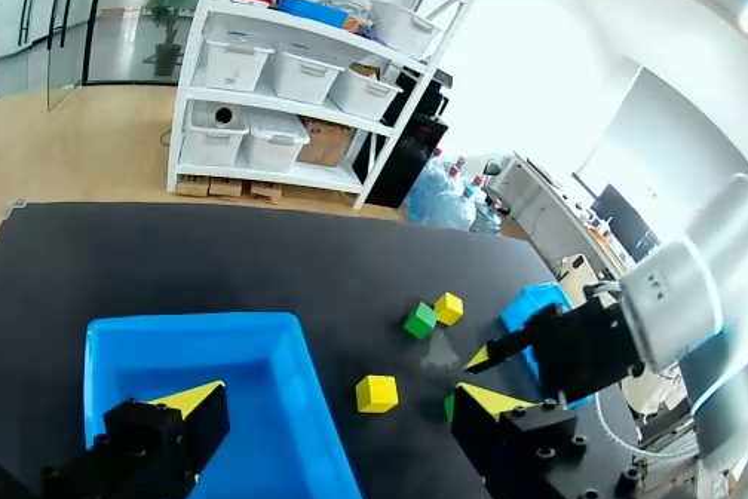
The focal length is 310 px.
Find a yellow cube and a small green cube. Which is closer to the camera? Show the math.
Yellow cube: pixel (376, 392), depth ≈ 28.3 cm
Small green cube: pixel (422, 320), depth ≈ 37.6 cm
Depths: 28.3 < 37.6
Closer: yellow cube
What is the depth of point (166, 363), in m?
0.23
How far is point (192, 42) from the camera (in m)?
0.90
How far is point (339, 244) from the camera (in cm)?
45.2
